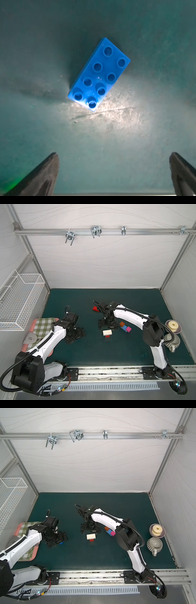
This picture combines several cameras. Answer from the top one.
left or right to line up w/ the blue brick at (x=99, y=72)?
left
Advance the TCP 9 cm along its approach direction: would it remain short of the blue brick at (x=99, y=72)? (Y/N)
N
